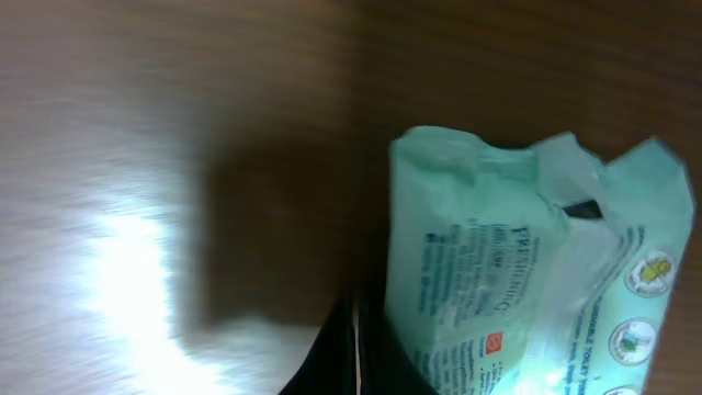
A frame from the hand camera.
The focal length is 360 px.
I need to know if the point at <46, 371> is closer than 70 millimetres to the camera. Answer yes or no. No.
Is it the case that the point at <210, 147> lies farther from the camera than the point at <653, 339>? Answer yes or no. No.
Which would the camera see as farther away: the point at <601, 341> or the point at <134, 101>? point at <601, 341>
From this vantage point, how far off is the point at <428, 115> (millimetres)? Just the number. 89
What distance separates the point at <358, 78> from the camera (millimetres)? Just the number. 83
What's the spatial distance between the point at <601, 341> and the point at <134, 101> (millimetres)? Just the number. 146
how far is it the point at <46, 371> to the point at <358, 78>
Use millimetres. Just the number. 102
